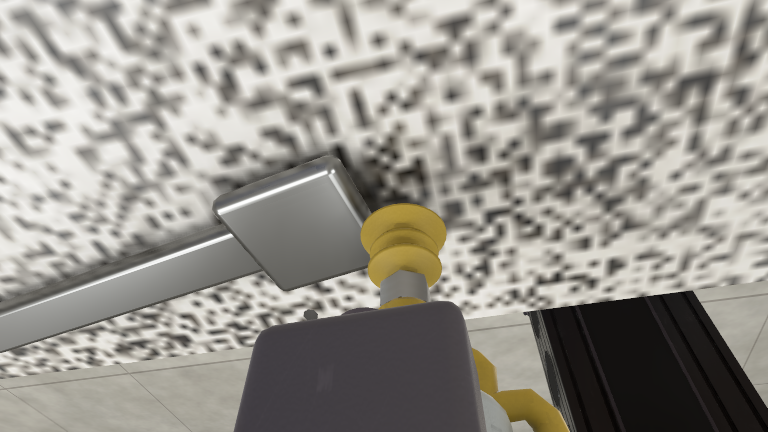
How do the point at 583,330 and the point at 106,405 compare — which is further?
the point at 106,405

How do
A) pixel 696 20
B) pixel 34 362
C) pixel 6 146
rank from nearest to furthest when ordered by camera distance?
pixel 696 20, pixel 6 146, pixel 34 362

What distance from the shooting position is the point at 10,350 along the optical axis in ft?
0.690

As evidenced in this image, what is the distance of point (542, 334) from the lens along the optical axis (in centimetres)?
99.5

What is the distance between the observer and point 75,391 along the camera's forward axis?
2.006 meters

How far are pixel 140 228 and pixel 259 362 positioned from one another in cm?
11.7

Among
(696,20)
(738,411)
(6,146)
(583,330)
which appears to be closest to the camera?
(696,20)

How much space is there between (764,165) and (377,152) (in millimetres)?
117

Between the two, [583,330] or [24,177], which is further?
[583,330]

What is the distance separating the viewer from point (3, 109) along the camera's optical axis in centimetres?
13.2

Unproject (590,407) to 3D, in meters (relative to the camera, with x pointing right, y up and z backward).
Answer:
(0.354, -0.328, -0.798)

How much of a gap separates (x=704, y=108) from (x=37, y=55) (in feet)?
0.589

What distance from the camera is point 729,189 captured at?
0.146 meters

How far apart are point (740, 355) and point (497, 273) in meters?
2.117

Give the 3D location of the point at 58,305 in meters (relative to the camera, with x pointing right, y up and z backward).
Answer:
(-0.123, -0.034, -0.176)

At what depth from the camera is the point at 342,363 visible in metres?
0.062

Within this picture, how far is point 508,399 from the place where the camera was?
0.091m

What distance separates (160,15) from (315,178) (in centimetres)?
5.6

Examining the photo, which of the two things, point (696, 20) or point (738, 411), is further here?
point (738, 411)

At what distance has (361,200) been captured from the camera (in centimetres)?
14.3

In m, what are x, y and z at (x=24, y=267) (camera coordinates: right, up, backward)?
(-0.135, -0.019, -0.175)

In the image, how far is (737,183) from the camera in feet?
0.475

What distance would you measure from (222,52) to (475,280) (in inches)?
4.54
